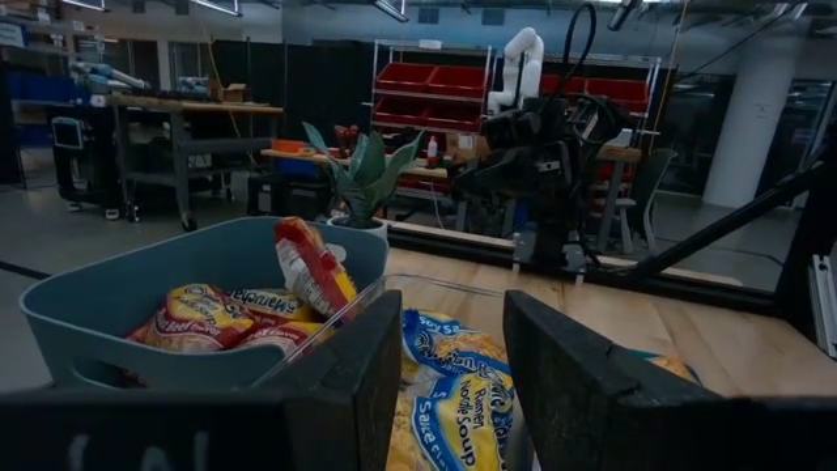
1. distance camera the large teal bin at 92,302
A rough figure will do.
around 32 cm
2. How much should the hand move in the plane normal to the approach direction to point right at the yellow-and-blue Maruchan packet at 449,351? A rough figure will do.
1 cm right / 13 cm down
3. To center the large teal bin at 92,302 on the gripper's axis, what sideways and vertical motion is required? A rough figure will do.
26 cm left / 10 cm down
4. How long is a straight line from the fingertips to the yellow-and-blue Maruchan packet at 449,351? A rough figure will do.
around 21 cm
